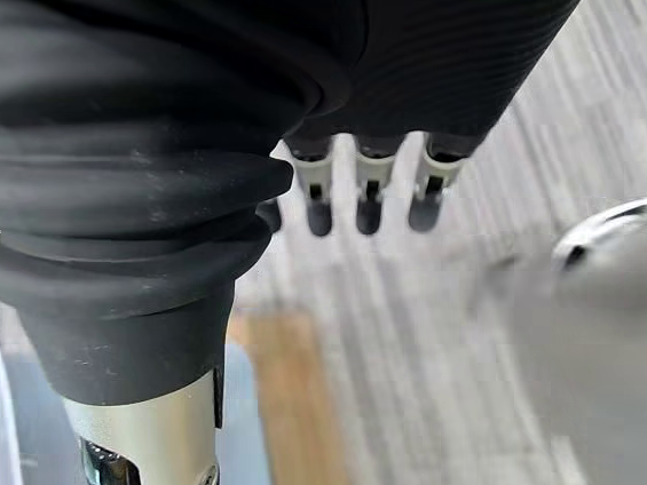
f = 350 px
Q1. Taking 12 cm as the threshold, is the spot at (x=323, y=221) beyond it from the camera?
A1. Yep.

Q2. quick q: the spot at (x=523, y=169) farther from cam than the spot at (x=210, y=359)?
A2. Yep.

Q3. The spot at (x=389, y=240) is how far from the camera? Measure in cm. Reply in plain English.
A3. Along the camera's viewing axis, the spot at (x=389, y=240) is 60.1 cm out.

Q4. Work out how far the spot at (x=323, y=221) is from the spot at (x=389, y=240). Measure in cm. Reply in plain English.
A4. The direct distance between the spot at (x=323, y=221) and the spot at (x=389, y=240) works out to 41.3 cm.

